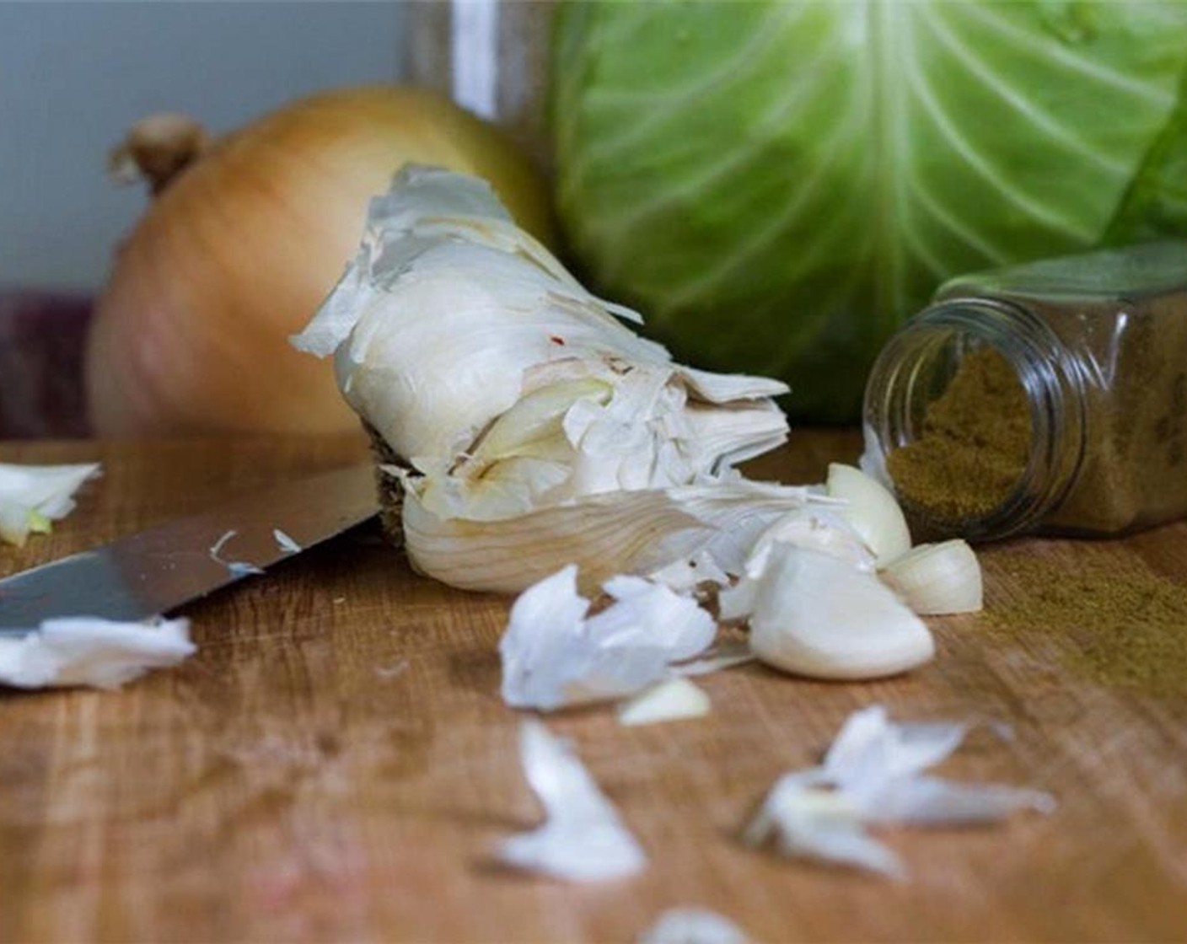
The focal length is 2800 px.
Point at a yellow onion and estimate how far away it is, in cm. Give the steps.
Pixel: (261, 254)
Edge pixels: (90, 407), (443, 98)
Span in the image = √((443 − 90)² + (407 − 98)²) = 469 px
Real span ≈ 8.6 cm
Distance = focal length × real span / span in the image = 2800 × 8.6 / 469 = 51.3 cm
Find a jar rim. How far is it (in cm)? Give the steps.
Pixel: (1035, 378)
Edge pixels: (919, 313), (1059, 504)
Span in the image = √((1059 − 919)² + (504 − 313)²) = 237 px
Real span ≈ 3.5 cm
Distance = focal length × real span / span in the image = 2800 × 3.5 / 237 = 41.4 cm
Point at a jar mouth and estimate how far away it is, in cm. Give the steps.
Pixel: (992, 467)
Edge pixels: (964, 298), (988, 538)
Span in the image = √((988 − 964)² + (538 − 298)²) = 241 px
Real span ≈ 3.7 cm
Distance = focal length × real span / span in the image = 2800 × 3.7 / 241 = 43.0 cm
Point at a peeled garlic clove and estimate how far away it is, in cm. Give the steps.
Pixel: (831, 620)
Edge pixels: (758, 594), (933, 653)
Span in the image = √((933 − 758)² + (653 − 594)²) = 185 px
Real span ≈ 2.4 cm
Distance = focal length × real span / span in the image = 2800 × 2.4 / 185 = 36.3 cm
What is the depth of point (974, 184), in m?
0.485
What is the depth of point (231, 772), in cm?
34.4
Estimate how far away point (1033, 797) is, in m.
0.333
